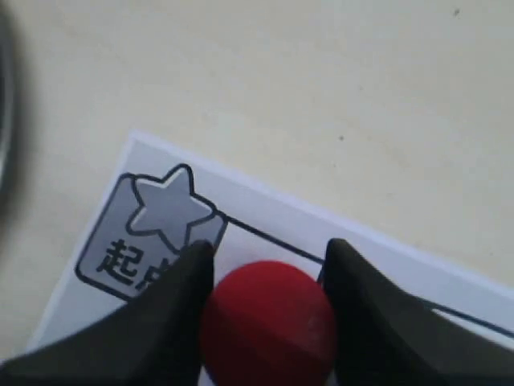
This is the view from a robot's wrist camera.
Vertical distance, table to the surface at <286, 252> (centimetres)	0.0
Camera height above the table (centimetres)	17.7
